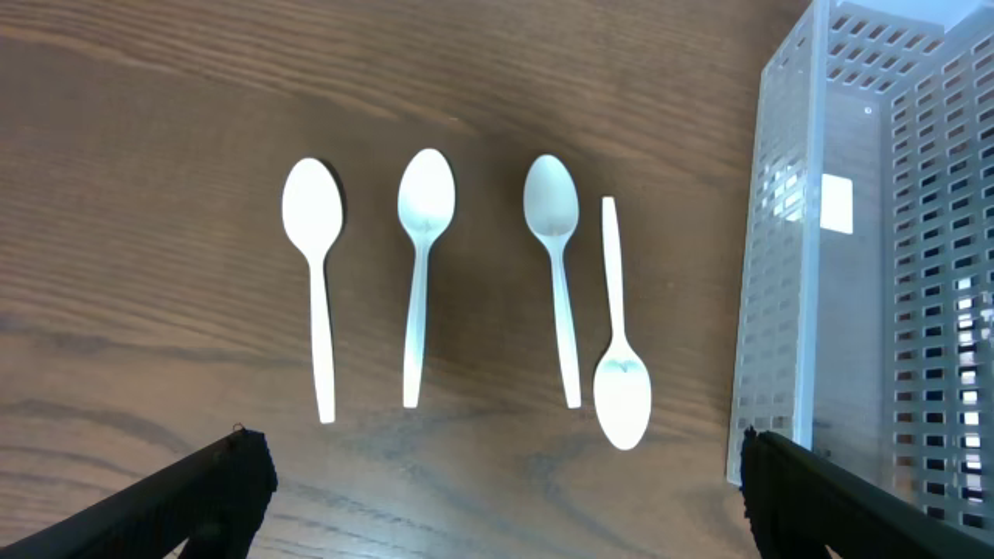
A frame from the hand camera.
Which way, left or right, is the correct direction to pan the camera to centre the white basket at pixel (x=864, y=374)?
(a) left
(b) right
(b)
If the white plastic spoon at pixel (x=312, y=201) were reflected across the gripper in the camera view, which side of the gripper would it end up on, left or right?
(a) left
(b) right
(b)
If you cut the picture in two and binned the half without the white plastic spoon at pixel (x=312, y=201), which half, left or right, did you bin?
(a) left
(b) right
(b)
